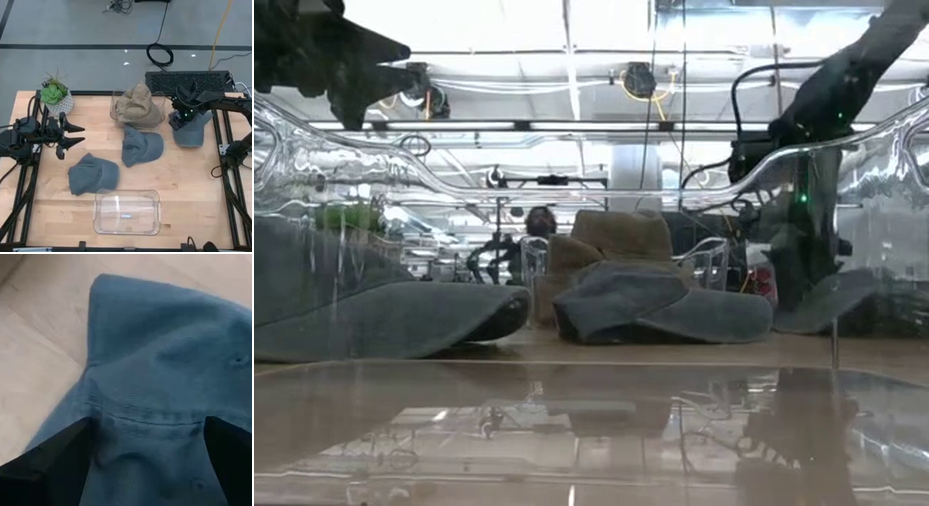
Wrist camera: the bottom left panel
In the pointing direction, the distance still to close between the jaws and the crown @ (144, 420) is 0.007 meters.
